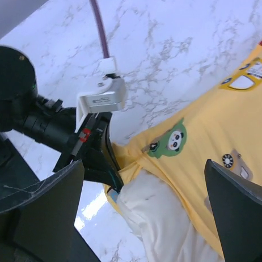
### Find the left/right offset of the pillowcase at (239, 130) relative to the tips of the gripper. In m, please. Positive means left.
-0.136

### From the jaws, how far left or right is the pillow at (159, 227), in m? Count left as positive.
-0.017

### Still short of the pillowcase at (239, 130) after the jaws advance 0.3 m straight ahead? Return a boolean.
False

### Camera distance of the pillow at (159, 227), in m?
0.257

